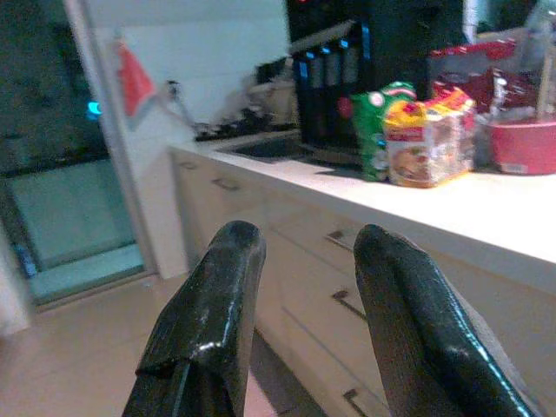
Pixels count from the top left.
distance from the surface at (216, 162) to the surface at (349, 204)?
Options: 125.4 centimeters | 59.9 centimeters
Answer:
59.9 centimeters
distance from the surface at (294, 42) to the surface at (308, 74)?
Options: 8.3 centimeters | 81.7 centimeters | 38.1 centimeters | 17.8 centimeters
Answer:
8.3 centimeters
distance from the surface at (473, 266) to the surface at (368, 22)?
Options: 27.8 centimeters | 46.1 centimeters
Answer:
46.1 centimeters
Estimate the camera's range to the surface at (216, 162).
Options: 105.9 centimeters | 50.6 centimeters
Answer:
105.9 centimeters
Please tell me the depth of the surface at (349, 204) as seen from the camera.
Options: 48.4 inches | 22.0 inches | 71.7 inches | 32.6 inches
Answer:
22.0 inches
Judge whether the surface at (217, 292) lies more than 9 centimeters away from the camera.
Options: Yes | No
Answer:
No
